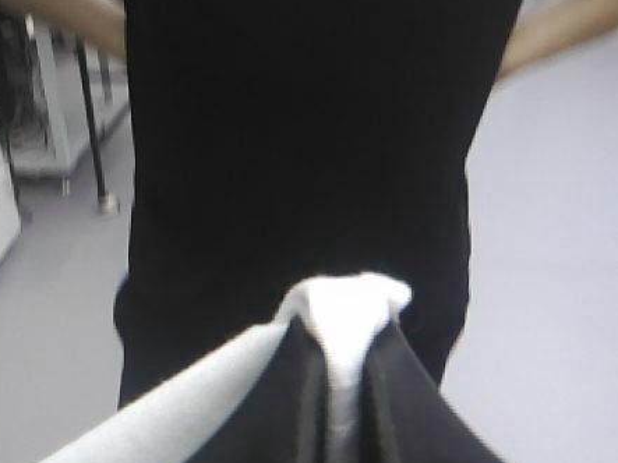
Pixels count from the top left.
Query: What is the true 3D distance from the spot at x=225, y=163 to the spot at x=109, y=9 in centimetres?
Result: Looks like 18.7 centimeters.
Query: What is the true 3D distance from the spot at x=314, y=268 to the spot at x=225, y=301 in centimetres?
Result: Looks like 9.4 centimeters.
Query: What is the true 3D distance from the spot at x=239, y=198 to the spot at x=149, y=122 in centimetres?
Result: Looks like 9.8 centimeters.
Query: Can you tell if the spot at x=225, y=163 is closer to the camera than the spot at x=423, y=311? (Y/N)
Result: Y
